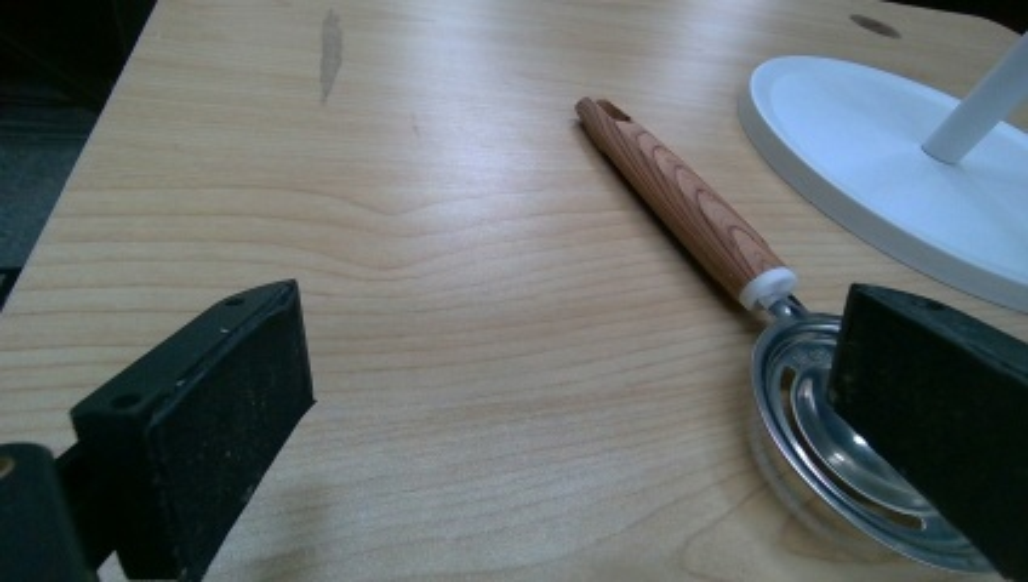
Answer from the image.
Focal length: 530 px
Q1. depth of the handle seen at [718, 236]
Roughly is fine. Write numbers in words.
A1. Seventeen centimetres.

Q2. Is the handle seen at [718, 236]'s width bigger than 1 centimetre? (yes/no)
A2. Yes.

